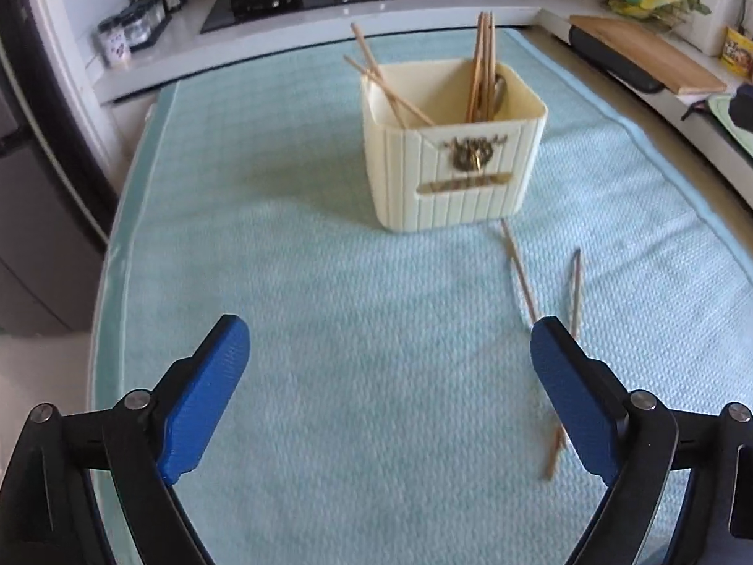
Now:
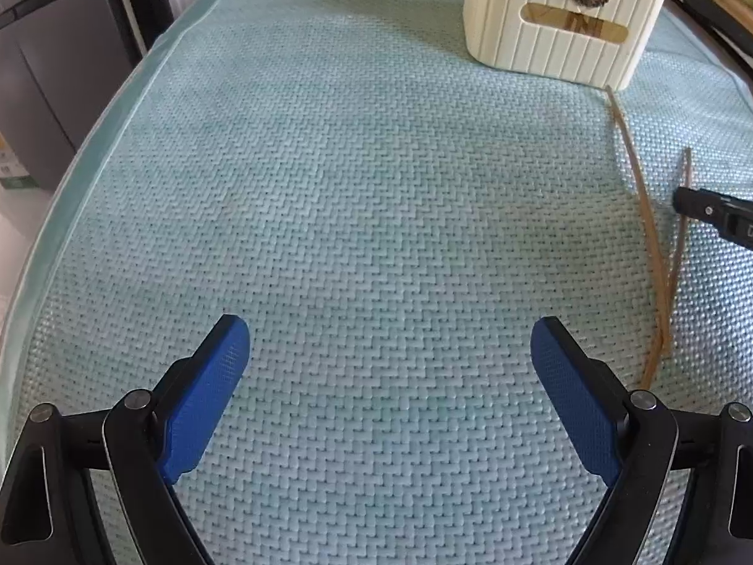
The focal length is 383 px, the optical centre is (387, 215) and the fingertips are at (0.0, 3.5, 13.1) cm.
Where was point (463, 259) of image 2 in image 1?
[409, 420]
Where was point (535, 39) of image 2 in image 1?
[432, 205]
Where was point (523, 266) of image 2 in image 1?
[452, 412]
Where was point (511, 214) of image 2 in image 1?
[437, 376]
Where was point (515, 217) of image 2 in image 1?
[440, 378]
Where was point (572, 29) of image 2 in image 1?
[463, 189]
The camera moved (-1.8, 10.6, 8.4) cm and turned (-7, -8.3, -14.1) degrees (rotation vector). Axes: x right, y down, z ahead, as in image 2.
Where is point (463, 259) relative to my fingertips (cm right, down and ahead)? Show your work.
In image 1: (409, 420)
Lens distortion: too large to triangulate
Depth by eye ≈ 19.3 cm
Right of the camera = (x − centre x) × depth ÷ focal length = (463 − 387) × 19.3 ÷ 383 = 3.8 cm
Down from the camera = (y − centre y) × depth ÷ focal length = (259 − 215) × 19.3 ÷ 383 = 2.2 cm
From the fingertips = (right, down, depth) − fingertips = (3.8, 2.2, 19.3) − (0.0, 3.5, 13.1) = (3.8, -1.3, 6.2) cm
Would closing now pinch that exact spot? no
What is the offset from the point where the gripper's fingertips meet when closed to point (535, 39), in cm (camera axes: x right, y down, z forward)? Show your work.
In image 1: (432, 205)
Lens distortion: too large to triangulate
Depth by eye ≈ 26.8 cm
Right of the camera ≈ 11.9 cm
Down from the camera ≈ -14.2 cm
From the fingertips = (right, down, depth) − fingertips = (11.9, -14.2, 26.8) − (0.0, 3.5, 13.1) = (11.9, -17.7, 13.7) cm
Would closing now pinch that exact spot? no
